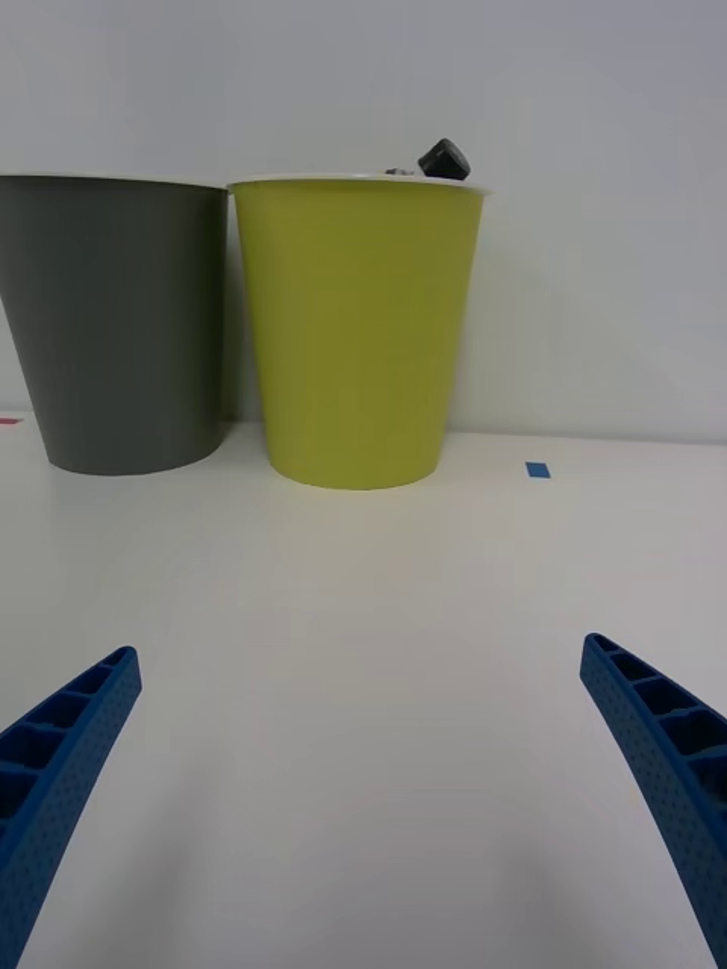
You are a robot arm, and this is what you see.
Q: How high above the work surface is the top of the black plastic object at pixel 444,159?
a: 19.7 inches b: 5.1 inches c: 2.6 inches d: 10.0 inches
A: d
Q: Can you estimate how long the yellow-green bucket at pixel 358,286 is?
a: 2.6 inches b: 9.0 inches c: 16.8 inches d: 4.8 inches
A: b
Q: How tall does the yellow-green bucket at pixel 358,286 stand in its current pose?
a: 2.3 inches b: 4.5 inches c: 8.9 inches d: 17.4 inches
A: c
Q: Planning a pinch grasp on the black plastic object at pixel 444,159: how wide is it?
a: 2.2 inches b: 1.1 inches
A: b
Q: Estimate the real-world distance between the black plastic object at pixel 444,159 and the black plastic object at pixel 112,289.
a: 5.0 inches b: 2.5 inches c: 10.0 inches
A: c
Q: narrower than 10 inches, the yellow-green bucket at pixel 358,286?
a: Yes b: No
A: a
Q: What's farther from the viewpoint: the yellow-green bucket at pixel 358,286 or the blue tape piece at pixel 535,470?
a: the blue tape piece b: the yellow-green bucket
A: a
